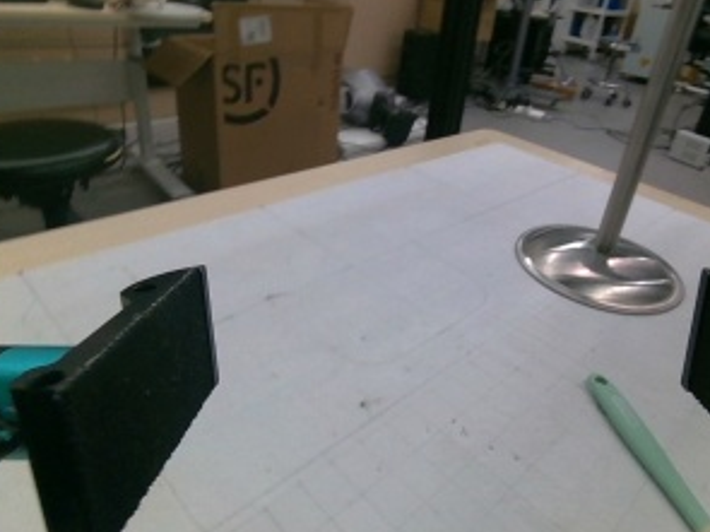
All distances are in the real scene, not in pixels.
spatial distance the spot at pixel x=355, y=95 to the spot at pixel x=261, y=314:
2489 millimetres
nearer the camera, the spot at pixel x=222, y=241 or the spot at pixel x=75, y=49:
The spot at pixel x=222, y=241
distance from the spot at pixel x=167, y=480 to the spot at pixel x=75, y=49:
2194 millimetres
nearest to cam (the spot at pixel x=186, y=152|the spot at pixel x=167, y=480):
The spot at pixel x=167, y=480
